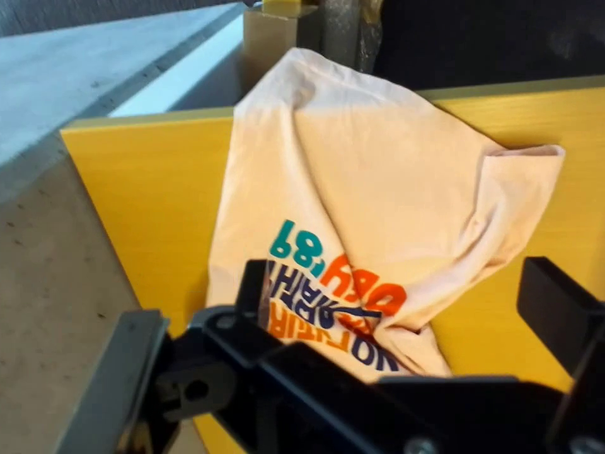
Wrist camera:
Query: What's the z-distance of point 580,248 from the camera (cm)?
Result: 44.0 cm
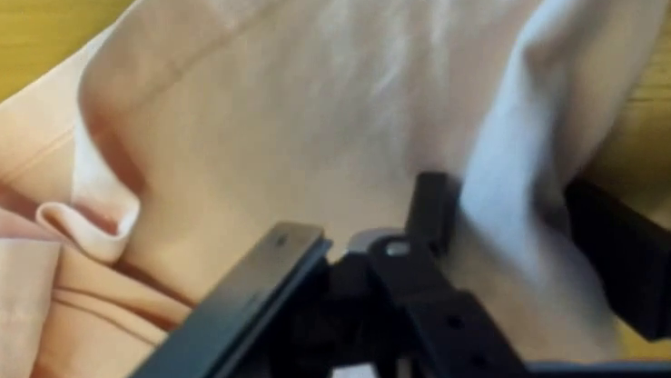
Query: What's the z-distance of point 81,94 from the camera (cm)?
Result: 16.0 cm
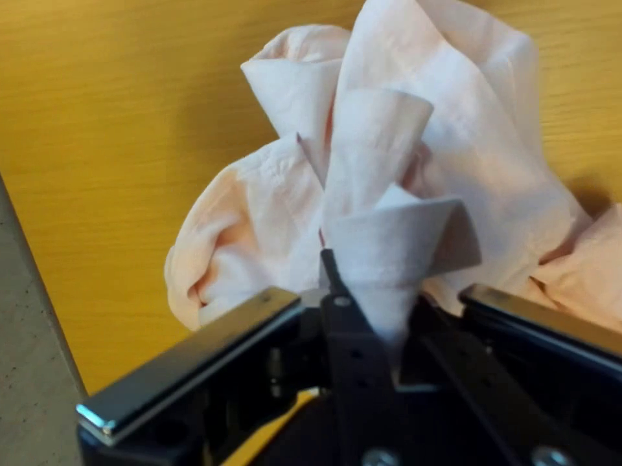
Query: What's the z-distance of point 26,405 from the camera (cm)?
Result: 36.9 cm
